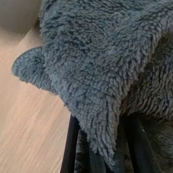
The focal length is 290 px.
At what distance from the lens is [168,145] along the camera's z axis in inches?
5.97

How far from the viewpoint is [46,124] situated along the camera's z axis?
0.354 m

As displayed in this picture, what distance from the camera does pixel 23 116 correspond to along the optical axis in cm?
38.3

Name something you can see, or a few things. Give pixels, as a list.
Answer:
- cloth (139, 41)

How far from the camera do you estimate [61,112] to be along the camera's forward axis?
334 mm

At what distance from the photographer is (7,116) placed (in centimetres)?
41.0

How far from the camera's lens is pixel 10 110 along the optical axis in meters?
0.404

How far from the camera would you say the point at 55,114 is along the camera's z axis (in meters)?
0.341
